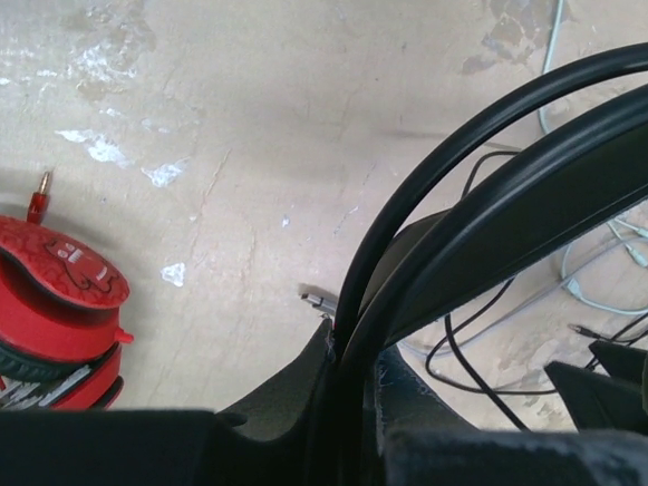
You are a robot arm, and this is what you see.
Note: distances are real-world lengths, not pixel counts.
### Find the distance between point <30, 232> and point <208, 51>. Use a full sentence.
The actual distance between point <30, 232> and point <208, 51> is close to 14.9cm.

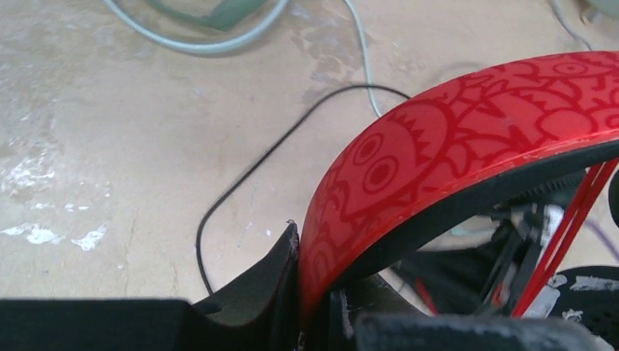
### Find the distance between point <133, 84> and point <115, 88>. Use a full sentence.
The actual distance between point <133, 84> and point <115, 88> is close to 1.6cm.

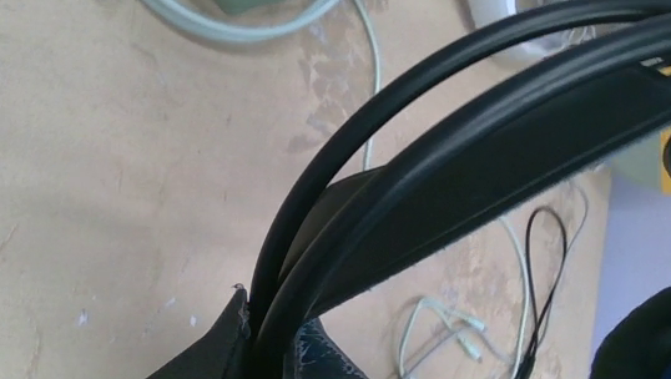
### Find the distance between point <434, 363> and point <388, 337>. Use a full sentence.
The actual distance between point <434, 363> and point <388, 337> is close to 7.6cm.

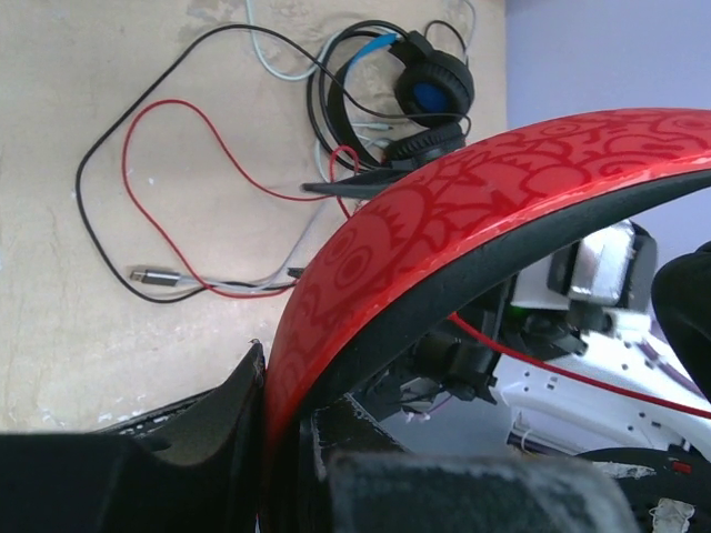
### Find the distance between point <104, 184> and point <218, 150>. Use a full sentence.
The actual distance between point <104, 184> and point <218, 150> is close to 12.2cm.

